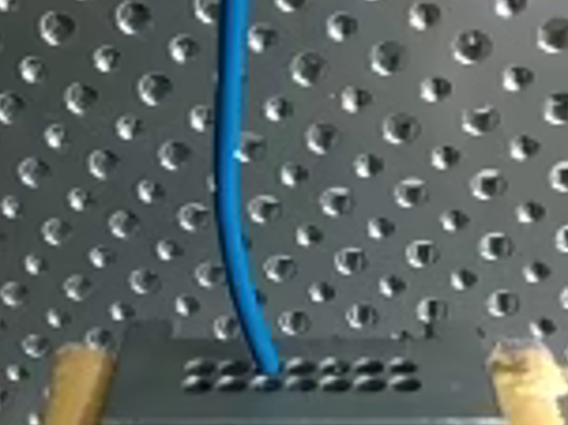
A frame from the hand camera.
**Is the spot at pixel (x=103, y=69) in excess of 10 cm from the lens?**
Yes.

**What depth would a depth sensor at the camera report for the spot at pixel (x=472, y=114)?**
28.7 cm.

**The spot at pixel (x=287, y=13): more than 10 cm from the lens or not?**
Yes.

